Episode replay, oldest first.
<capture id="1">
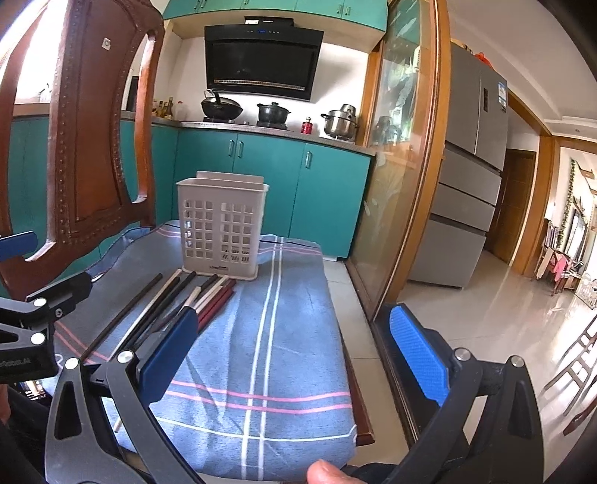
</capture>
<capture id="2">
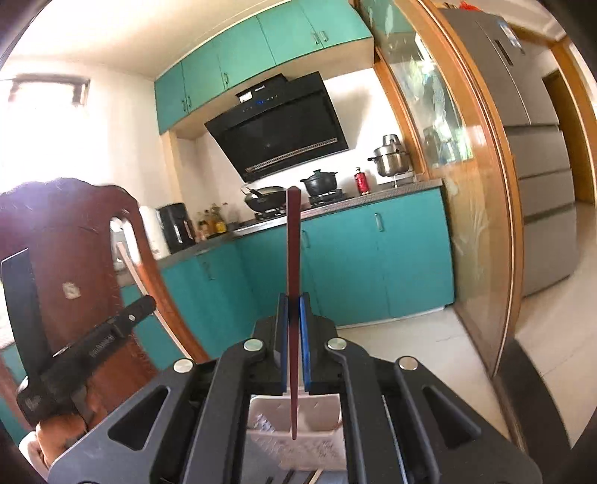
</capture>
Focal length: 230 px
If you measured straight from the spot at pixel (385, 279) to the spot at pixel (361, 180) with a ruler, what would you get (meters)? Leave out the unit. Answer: 0.72
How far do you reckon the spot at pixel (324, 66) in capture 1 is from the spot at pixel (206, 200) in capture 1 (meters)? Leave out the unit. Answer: 1.89
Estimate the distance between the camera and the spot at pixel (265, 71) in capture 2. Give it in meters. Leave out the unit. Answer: 1.20
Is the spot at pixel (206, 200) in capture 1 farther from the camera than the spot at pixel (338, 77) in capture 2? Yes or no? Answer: no
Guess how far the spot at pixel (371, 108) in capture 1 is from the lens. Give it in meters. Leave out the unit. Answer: 1.46
